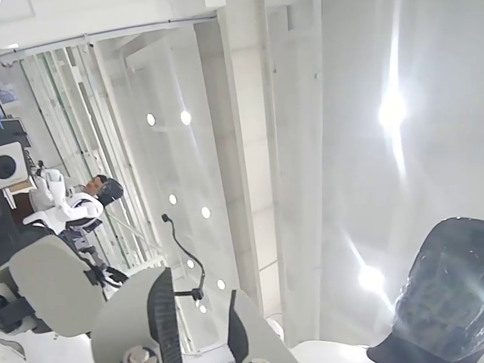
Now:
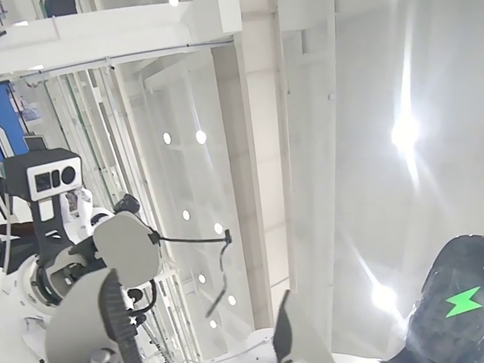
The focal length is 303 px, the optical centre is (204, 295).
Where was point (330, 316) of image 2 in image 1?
[318, 298]
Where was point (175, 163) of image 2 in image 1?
[160, 146]
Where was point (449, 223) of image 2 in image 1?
[435, 204]
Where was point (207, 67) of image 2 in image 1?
[190, 43]
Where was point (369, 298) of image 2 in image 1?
[357, 280]
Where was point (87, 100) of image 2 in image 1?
[66, 80]
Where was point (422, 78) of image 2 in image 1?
[409, 56]
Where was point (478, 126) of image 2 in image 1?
[464, 105]
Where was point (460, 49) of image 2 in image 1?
[447, 26]
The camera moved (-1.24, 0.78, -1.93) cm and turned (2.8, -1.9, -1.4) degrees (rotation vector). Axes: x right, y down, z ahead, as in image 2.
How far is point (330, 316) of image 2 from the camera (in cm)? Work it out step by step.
In image 1: (318, 298)
Lens distortion: small
With the camera's turn undone = (318, 298) rotated by (-2.8, 1.9, 1.4) degrees = (330, 316)
Parallax in x = 330 - 330 = 0 px, too small to triangulate
Estimated depth ≈ 490.1 cm
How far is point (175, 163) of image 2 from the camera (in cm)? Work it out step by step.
In image 1: (160, 146)
Lens distortion: small
With the camera's turn undone = (160, 146) rotated by (-2.8, 1.9, 1.4) degrees = (174, 164)
Parallax in x = 174 - 175 = -1 px, too small to triangulate
Estimated depth ≈ 590.4 cm
